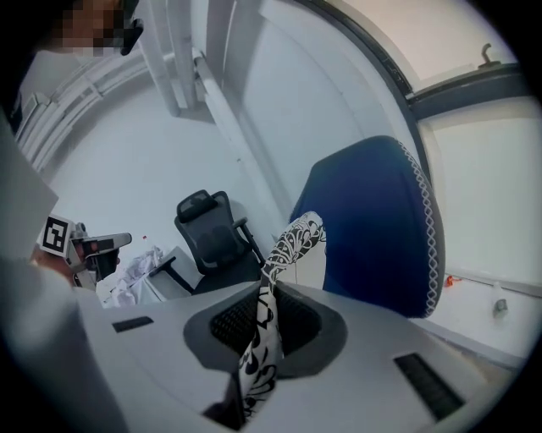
**Give me the depth of the surface at (188, 232).**
34.3 inches

**What's the z-distance of the surface at (302, 161) from the camera?**
22.8 inches

**I'd like the distance from the camera to the surface at (231, 268).**
33.6 inches

**I'm trying to tell which is farther from the camera, the surface at (221, 191) or the surface at (298, 168).**
the surface at (221, 191)

**Judging from the image, how far is the surface at (298, 168) from the surface at (302, 161)?**
2.5 inches

**Tell me how far into the scene the surface at (363, 209) sits, measured from the camera.**
7.0 inches

**depth of the surface at (247, 177)**
30.7 inches

**Compute the norm of the vector from the surface at (188, 232) to the surface at (221, 191).**
16.1 inches

